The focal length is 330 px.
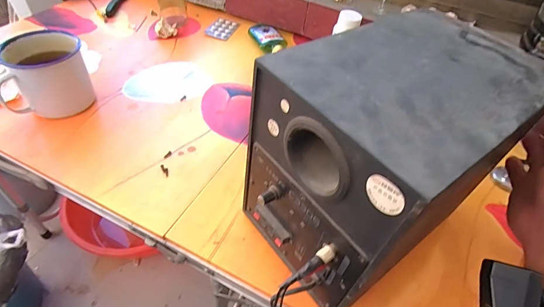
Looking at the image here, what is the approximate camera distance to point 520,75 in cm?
28.5

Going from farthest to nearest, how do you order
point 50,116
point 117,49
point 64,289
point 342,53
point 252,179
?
point 64,289
point 117,49
point 50,116
point 252,179
point 342,53

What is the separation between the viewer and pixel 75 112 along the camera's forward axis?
520 mm

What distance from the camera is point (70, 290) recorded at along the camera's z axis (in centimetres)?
84.3

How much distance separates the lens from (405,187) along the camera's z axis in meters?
0.190

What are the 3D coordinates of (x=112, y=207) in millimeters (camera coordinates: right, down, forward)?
(-205, 69, 418)

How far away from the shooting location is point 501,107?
0.249 m

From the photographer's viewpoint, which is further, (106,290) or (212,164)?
(106,290)

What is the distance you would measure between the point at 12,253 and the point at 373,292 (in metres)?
0.709

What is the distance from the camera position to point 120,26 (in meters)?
0.702

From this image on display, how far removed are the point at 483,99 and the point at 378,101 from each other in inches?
3.53

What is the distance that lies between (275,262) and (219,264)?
0.065 metres

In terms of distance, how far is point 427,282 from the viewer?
384 mm

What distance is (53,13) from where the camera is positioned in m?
0.751

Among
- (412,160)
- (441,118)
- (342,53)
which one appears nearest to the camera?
(412,160)

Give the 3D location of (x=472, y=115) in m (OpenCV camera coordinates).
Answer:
(0.147, -0.028, 0.238)

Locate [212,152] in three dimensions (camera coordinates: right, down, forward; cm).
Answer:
(-8.8, -0.1, 48.4)

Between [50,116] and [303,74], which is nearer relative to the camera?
[303,74]

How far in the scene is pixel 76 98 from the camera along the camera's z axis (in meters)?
0.511

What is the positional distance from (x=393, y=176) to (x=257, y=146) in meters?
0.153

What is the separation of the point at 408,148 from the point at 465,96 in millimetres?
91

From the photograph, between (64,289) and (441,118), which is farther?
(64,289)

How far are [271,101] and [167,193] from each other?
23.2cm
